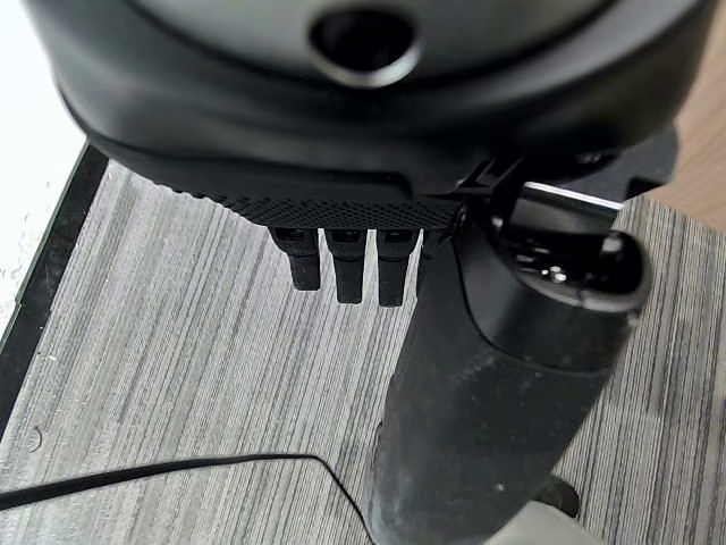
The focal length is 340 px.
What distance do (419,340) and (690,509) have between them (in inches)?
24.59

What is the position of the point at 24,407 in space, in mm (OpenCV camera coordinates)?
(-557, 190, 534)

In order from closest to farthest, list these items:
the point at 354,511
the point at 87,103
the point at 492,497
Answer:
the point at 87,103
the point at 492,497
the point at 354,511

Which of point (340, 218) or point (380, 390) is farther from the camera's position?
point (380, 390)

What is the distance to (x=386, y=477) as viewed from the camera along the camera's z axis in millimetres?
87

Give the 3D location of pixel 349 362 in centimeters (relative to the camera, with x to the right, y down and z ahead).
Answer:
(-4.5, 11.5, 51.6)

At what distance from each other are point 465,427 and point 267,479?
1.723 feet

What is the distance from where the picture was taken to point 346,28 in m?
0.044

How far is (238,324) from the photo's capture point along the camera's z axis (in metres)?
0.538

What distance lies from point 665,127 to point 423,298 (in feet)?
0.155

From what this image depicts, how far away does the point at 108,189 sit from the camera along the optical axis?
595mm

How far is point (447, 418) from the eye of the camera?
67mm

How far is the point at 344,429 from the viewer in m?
0.499

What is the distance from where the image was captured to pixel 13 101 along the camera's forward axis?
47.4 cm

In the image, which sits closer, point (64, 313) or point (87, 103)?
point (87, 103)

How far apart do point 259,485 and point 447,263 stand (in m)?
0.549

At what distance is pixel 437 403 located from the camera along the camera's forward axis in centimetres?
6.8

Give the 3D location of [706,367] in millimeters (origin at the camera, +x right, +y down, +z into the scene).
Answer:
(455, 114, 480)

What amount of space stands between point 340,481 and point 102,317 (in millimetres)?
454

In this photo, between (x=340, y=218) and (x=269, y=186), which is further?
(x=340, y=218)

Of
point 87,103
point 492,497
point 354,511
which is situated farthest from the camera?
point 354,511

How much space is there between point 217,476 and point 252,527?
86 millimetres

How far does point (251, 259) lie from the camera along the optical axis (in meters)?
0.556
